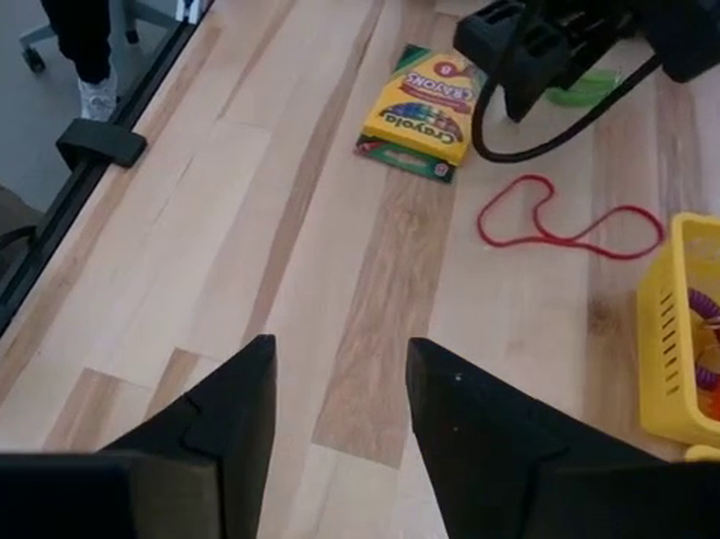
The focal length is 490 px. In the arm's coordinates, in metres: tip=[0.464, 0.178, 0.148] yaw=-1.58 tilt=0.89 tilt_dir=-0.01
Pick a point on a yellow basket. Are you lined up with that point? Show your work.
Yellow basket: pixel (716, 258)
Spot straight below the gripper: (320, 469)
Error right in the picture ≈ 0.213 m
Error up in the picture ≈ 0.099 m
Picture right, in the arm's axes = (cos(yaw), sin(yaw)) = (cos(-1.58), sin(-1.58)) = (-0.009, -1.000)
Picture up, in the arm's axes = (-sin(yaw), cos(yaw)) = (1.000, -0.009)
Move = error right · picture right + error up · picture up = 0.213 · (-0.009, -1.000) + 0.099 · (1.000, -0.009) = (0.097, -0.214) m
Target = tip + move = (0.464, 0.178) + (0.097, -0.214) = (0.561, -0.036) m
Length of the move = √(0.097² + (-0.214)²) = 0.235 m
Lined up (within 0.02 m)? 0.235 ≥ 0.02, so no
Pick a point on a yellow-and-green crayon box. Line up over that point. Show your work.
Yellow-and-green crayon box: pixel (414, 136)
Spot straight below the gripper: (320, 469)
Error right in the picture ≈ 0.069 m
Error up in the picture ≈ 0.213 m
Picture right, in the arm's axes = (cos(yaw), sin(yaw)) = (cos(-1.58), sin(-1.58)) = (-0.009, -1.000)
Picture up, in the arm's axes = (-sin(yaw), cos(yaw)) = (1.000, -0.009)
Move = error right · picture right + error up · picture up = 0.069 · (-0.009, -1.000) + 0.213 · (1.000, -0.009) = (0.212, -0.071) m
Target = tip + move = (0.464, 0.178) + (0.212, -0.071) = (0.676, 0.107) m
Length of the move = √(0.212² + (-0.071)²) = 0.224 m
Lined up before moving (within 0.02 m)? 0.224 ≥ 0.02, so no
